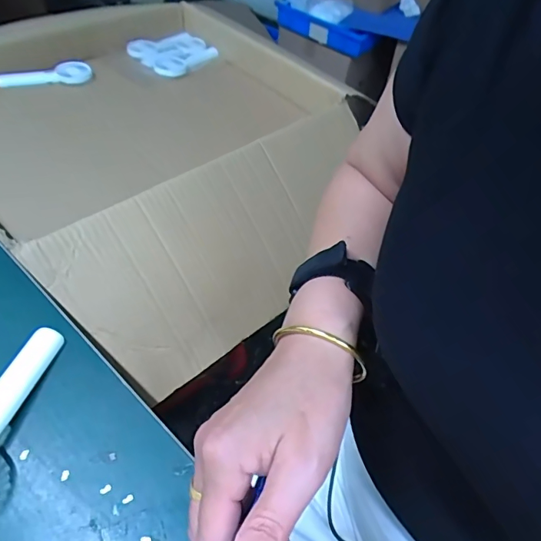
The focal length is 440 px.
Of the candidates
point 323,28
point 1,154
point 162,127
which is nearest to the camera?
point 1,154

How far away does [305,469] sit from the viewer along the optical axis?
0.213 meters

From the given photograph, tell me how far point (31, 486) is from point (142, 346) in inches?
7.59

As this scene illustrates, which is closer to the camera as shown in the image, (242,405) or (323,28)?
(242,405)

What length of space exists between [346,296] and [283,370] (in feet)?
0.220

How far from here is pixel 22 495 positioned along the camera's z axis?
0.290 m

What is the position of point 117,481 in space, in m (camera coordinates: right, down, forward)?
(-0.104, 0.143, 0.298)

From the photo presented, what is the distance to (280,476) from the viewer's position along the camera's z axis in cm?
21.1

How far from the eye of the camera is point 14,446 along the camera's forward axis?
0.308 meters

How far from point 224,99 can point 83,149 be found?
28.4cm

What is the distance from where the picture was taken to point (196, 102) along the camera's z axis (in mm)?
850

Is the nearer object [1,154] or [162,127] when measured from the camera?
[1,154]

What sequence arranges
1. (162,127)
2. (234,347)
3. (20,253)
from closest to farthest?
(20,253)
(234,347)
(162,127)

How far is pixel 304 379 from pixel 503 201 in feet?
0.446

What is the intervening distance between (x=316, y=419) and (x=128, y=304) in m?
0.304

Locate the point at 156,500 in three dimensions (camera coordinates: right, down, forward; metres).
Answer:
(-0.076, 0.153, 0.292)

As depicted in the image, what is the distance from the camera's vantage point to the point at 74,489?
29.4cm

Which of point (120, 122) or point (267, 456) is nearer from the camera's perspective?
point (267, 456)

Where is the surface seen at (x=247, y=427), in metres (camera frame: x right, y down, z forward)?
(-0.012, 0.080, 0.225)

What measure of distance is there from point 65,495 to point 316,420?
186 millimetres

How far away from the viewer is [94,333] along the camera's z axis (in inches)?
17.75

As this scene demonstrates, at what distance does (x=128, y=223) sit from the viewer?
0.484 metres

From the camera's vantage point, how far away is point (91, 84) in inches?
28.39
